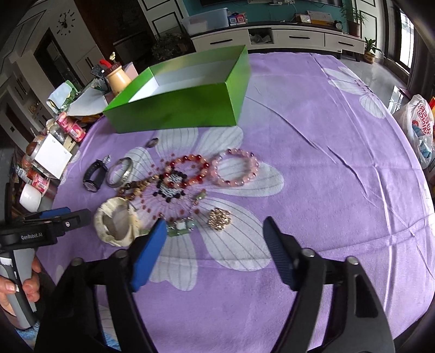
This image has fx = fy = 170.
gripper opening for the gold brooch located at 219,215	2.5 centimeters.
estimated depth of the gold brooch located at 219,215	16.0 centimeters.
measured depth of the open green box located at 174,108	23.8 centimeters.
